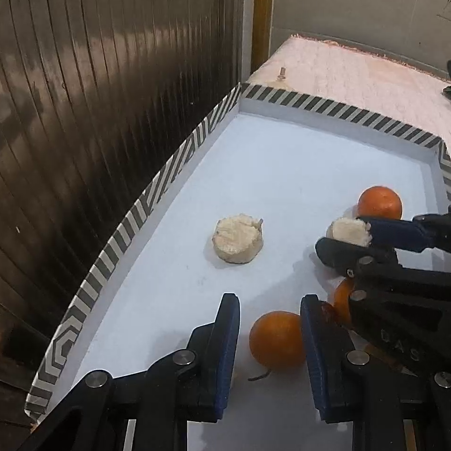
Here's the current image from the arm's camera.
Which direction, right or left, gets the rough beige fruit at (236, 241) over to the orange at (378, 200)?
right
Is the width of the rough beige fruit at (236, 241) greater than 1.8 cm?
yes
